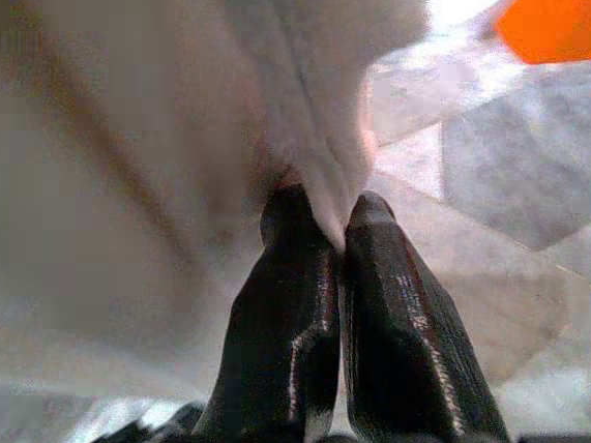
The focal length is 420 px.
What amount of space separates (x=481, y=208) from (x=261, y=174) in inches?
30.63

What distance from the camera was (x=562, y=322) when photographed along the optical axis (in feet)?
2.317

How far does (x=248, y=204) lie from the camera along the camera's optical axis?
8.6cm

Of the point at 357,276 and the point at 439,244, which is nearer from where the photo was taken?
the point at 357,276

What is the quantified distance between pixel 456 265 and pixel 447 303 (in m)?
0.719

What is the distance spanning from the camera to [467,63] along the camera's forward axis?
2.931ft

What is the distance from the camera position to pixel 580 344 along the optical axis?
2.278 feet

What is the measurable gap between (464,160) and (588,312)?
1.122 feet

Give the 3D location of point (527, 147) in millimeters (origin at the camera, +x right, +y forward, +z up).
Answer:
(469, 826, 150)

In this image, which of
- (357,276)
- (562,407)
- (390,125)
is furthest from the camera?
(390,125)

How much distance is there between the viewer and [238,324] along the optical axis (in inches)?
2.42

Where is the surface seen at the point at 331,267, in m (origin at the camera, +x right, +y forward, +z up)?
(0.006, 0.065, -0.007)

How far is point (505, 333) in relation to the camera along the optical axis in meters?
0.695

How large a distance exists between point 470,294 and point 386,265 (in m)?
0.722

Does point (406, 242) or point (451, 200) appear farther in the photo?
point (451, 200)

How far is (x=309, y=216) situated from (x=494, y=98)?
0.935 m

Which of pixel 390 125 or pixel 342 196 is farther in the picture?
pixel 390 125

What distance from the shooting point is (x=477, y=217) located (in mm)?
766

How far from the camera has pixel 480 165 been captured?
805 millimetres

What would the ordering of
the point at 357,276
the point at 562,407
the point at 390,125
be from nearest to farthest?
the point at 357,276 → the point at 562,407 → the point at 390,125

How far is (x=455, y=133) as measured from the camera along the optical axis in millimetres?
828

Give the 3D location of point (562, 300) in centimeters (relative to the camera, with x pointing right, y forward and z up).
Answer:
(46.7, 71.9, -13.8)

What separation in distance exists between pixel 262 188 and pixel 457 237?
2.401 ft
